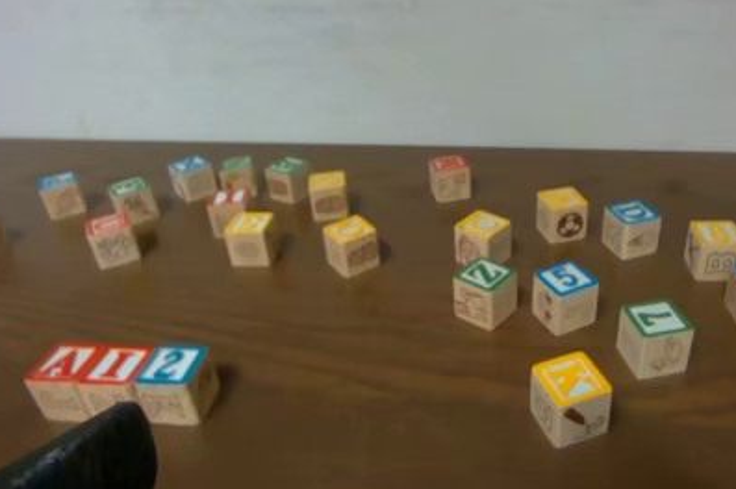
Prompt: How wide is the block at (568, 386), for grasping purposes? Give it in centimetres.
Response: 4.3 centimetres

Prompt: What's the distance to the block at (568, 386) from the camera position? Give it in centimetres.
Response: 29.4 centimetres

